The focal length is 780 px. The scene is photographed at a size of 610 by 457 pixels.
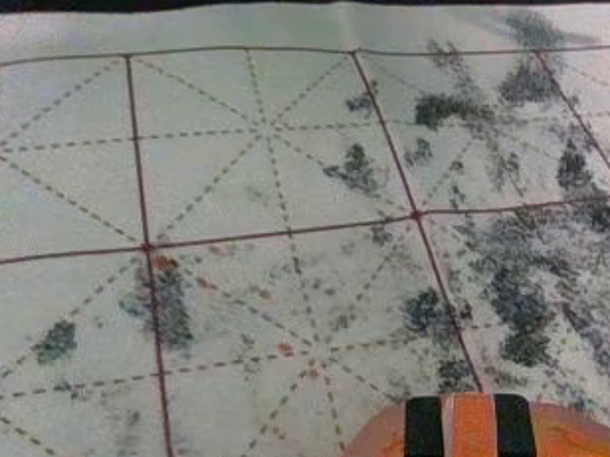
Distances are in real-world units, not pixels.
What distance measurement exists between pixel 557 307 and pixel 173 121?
6.55 inches

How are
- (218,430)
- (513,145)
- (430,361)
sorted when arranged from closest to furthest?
(218,430)
(430,361)
(513,145)

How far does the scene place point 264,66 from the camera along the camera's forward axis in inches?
13.63

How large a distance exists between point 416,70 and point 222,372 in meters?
0.177

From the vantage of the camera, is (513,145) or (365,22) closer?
(513,145)

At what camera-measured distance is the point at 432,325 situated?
0.894ft

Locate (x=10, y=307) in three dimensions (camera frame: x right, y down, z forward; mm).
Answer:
(-90, 24, 263)

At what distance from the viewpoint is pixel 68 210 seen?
288 mm

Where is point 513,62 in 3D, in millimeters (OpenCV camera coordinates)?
(103, -83, 373)

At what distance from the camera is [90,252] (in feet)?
0.913

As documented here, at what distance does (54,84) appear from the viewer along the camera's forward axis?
326 mm

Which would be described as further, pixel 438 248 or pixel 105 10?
pixel 105 10

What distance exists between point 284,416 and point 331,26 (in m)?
0.199

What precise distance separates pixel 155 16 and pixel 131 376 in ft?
0.585

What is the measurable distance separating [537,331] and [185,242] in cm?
12.9

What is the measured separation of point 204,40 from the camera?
0.353 m

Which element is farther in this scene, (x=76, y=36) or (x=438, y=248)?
(x=76, y=36)

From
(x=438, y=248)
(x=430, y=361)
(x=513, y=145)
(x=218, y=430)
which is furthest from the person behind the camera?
(x=513, y=145)

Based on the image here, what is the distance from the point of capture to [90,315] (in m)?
0.263

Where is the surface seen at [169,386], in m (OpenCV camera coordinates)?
(-0.040, 0.048, 0.250)

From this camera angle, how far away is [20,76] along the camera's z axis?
327mm

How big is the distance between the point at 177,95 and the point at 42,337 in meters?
0.117

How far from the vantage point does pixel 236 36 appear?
14.07 inches
